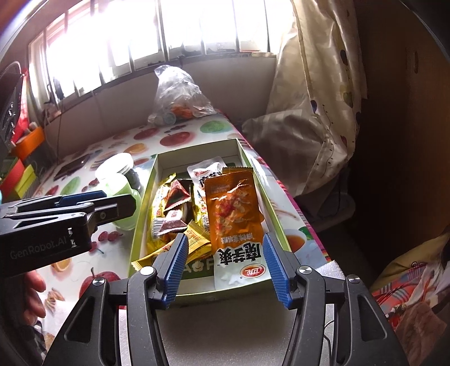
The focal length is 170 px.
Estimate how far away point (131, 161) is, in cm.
24.7
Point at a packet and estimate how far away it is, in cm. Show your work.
Location: (232, 198)
Edge pixels: (210, 232), (261, 225)
Apparent size = √((261 - 210)² + (232 - 225)²) = 51 px
Physical size ≈ 5.0 cm
Depth = focal length · physical size / apparent size = 170 · 5.0 / 51 = 16.7 cm
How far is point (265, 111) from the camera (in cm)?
68.3
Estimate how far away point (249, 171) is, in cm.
18.7
